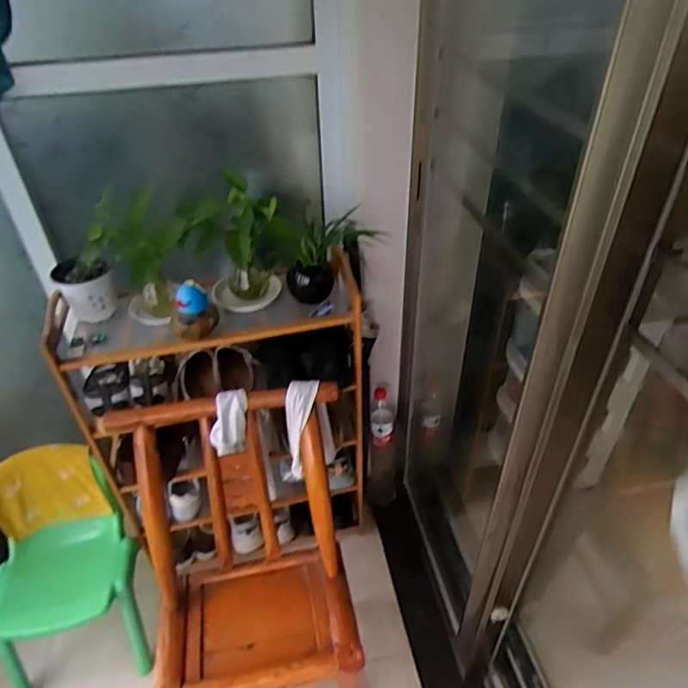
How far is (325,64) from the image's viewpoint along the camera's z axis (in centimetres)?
105.7

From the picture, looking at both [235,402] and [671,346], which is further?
[671,346]

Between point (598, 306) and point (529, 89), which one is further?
point (529, 89)

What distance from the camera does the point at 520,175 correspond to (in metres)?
1.258

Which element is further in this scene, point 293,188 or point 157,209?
point 293,188

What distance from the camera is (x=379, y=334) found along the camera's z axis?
1.323 metres

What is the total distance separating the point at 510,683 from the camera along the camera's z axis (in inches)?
43.42

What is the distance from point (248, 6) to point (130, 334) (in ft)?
2.297

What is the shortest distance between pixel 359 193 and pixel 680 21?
744 mm

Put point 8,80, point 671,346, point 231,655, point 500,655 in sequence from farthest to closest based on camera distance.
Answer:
point 671,346 → point 500,655 → point 231,655 → point 8,80

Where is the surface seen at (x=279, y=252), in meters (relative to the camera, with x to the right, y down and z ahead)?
(-0.130, -0.186, 1.065)

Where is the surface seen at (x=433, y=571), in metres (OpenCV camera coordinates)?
(0.242, 0.617, 1.425)

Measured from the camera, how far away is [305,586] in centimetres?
110.5

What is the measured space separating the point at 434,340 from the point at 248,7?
82.6 cm

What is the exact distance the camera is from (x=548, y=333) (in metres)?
0.626

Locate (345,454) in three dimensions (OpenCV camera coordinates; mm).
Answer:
(3, 298, 1415)

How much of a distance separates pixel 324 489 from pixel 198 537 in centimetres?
59.2

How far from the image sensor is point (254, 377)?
1189 mm

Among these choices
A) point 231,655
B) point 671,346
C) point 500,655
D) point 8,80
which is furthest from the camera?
point 671,346

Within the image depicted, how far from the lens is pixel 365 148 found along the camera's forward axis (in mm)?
1031

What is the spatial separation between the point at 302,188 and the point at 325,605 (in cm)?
91.8

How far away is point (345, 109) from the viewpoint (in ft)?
3.659

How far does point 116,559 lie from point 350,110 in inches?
45.13
